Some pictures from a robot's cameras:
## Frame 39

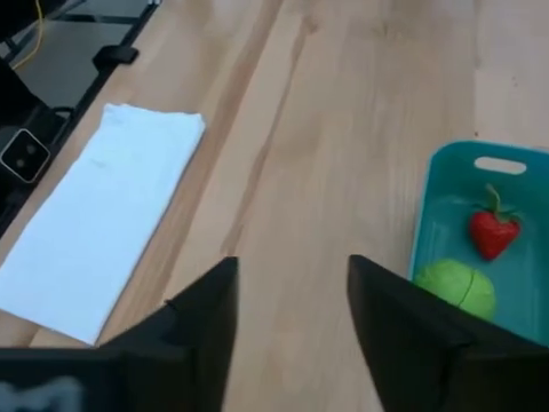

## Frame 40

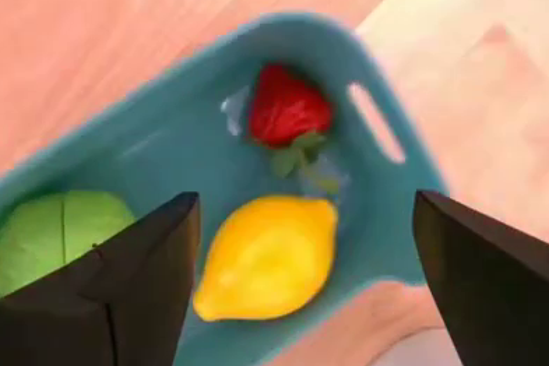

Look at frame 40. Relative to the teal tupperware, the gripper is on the right.
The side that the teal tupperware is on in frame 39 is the right.
